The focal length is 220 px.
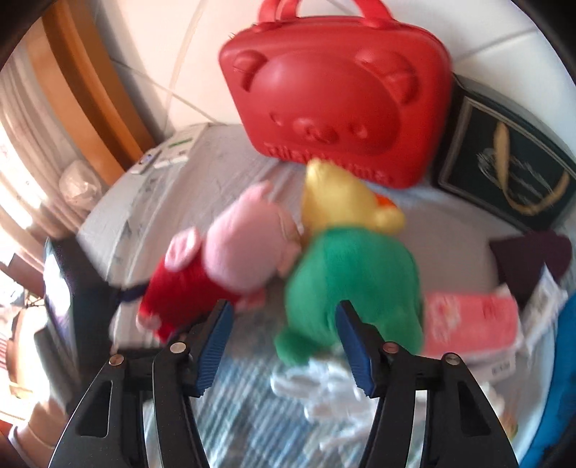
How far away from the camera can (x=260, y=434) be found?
0.492 ft

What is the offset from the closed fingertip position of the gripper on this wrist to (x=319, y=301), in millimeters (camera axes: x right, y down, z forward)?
(22, 0, 9)

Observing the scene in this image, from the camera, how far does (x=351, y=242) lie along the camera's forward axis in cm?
14.2

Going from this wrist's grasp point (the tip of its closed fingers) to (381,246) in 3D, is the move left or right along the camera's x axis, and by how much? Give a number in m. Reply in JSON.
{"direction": "right", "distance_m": 0.063}

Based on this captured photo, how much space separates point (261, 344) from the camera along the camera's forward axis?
0.200 metres

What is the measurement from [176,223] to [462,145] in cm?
40.5

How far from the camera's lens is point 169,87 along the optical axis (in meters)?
0.388

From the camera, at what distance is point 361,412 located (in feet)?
0.454

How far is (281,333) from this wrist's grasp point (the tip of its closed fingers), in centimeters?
5.5

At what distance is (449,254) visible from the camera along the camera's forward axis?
20.8 cm

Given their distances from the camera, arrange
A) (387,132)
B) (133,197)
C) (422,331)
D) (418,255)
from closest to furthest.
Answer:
(422,331)
(387,132)
(418,255)
(133,197)

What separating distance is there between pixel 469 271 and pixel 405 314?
0.535ft

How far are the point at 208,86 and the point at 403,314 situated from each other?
527 mm

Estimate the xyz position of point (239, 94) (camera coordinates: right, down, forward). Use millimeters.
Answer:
(-55, -185, 226)

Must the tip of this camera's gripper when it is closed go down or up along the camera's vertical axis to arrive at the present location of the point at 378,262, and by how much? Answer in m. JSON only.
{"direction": "up", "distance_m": 0.025}

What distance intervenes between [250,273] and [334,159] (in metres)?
0.178

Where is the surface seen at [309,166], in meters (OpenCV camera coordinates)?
(0.023, -0.069, 0.189)

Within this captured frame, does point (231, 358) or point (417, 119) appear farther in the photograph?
point (231, 358)

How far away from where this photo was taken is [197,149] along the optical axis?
1.367ft

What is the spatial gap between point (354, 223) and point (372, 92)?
12.4 cm

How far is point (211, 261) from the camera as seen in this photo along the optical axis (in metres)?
0.162

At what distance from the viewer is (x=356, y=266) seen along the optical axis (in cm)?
13.2

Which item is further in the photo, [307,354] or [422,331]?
[307,354]

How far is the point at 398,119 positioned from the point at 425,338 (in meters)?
0.187

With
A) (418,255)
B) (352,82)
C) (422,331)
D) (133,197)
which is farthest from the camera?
(133,197)

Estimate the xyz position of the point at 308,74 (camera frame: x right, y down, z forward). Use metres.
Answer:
(0.024, -0.163, 0.168)

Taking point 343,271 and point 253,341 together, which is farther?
point 253,341
